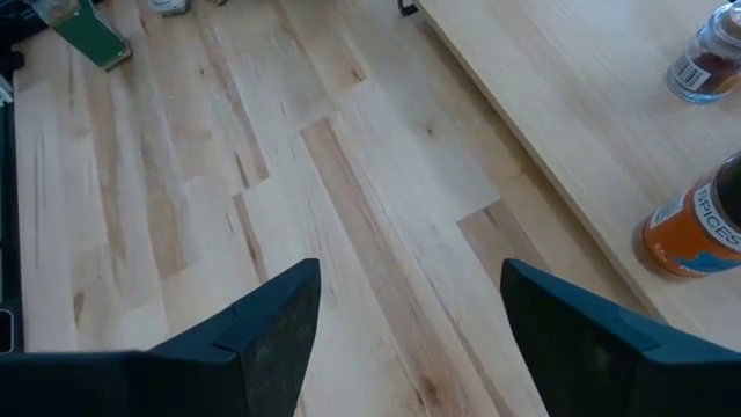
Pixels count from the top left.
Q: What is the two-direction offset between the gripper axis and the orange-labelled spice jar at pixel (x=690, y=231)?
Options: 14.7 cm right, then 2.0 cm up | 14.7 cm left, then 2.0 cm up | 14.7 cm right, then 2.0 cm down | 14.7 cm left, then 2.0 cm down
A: 14.7 cm right, then 2.0 cm down
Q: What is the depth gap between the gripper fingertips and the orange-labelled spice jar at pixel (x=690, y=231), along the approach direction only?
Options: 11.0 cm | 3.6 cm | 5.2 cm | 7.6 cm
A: 7.6 cm
